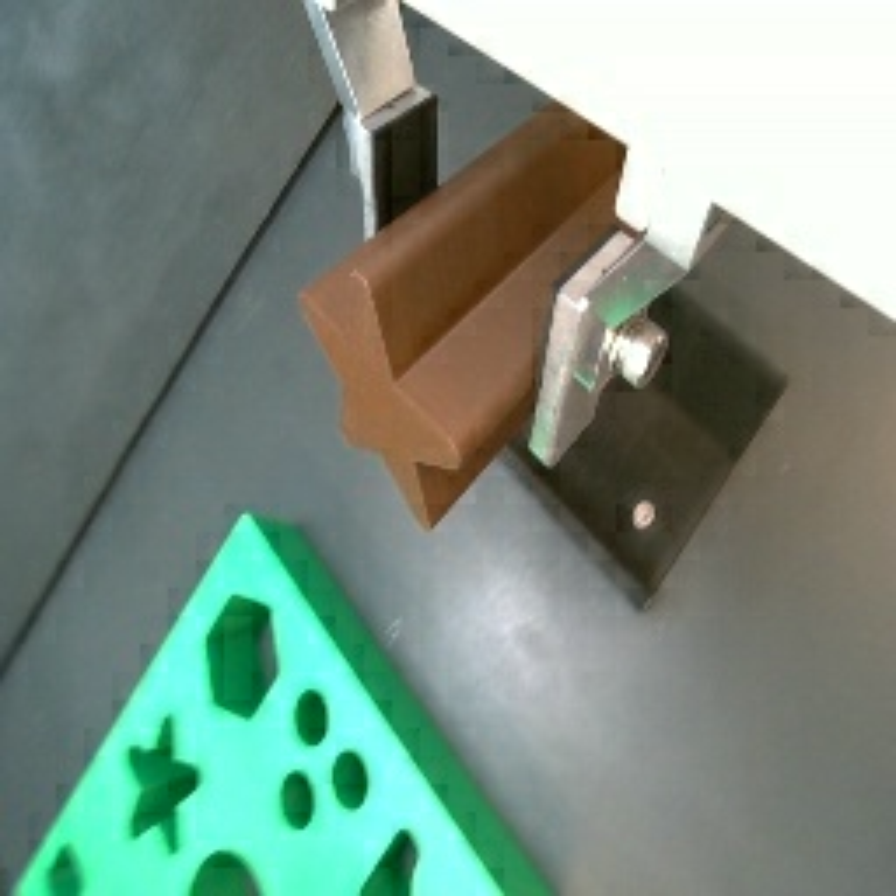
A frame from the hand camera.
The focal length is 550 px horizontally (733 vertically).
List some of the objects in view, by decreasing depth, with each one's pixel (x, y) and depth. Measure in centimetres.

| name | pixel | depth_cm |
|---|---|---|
| green shape sorter board | [267, 747] | 29.2 |
| black metal plate | [652, 463] | 29.1 |

